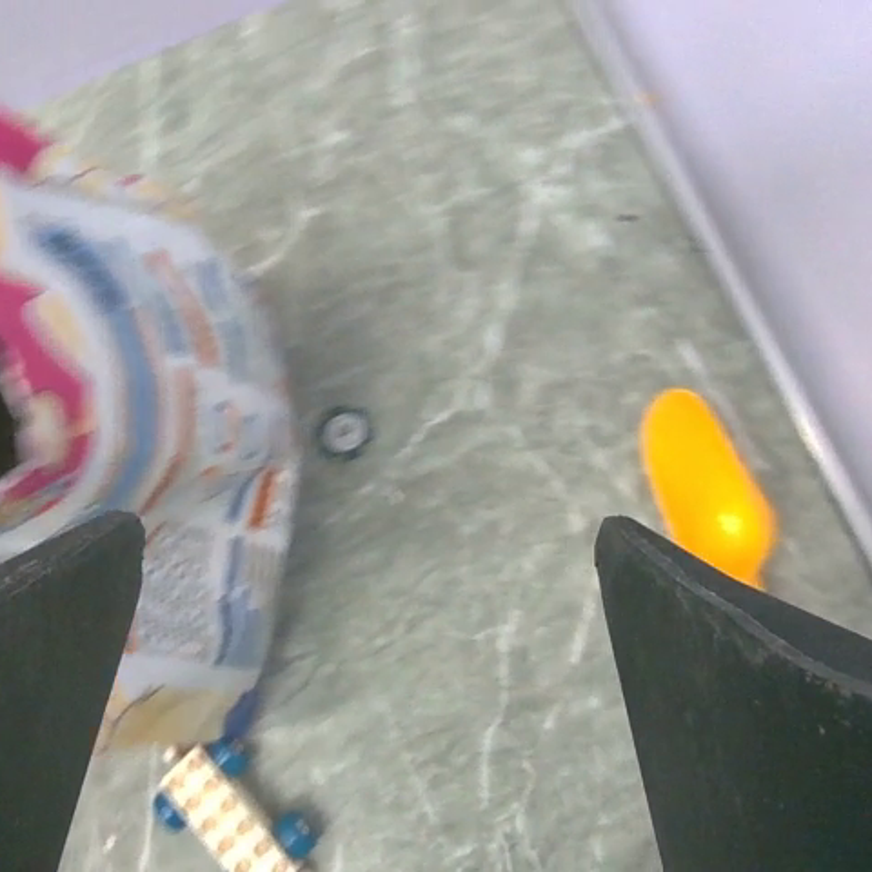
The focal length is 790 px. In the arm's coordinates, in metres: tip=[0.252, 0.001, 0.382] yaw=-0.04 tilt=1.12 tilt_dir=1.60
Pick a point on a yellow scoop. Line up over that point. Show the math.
Yellow scoop: at (718, 516)
Where the gripper would land: (469, 601)
Error right in the image: about 0.152 m
Error up in the image: about 0.048 m
Image right, in the arm's axes = (cos(yaw), sin(yaw)) = (cos(-0.04), sin(-0.04)) = (0.999, -0.040)
Image up, in the arm's axes = (-sin(yaw), cos(yaw)) = (0.040, 0.999)
Move = error right * image right + error up * image up = 0.152 * (0.999, -0.040) + 0.048 * (0.040, 0.999) = (0.154, 0.042) m
Goal = tip + move = (0.252, 0.001) + (0.154, 0.042) = (0.406, 0.043) m
Distance to move = sqrt(0.154^2 + 0.042^2) = 0.160 m
Lined up to begin with (within 0.02 m)? 0.160 >= 0.02, so no
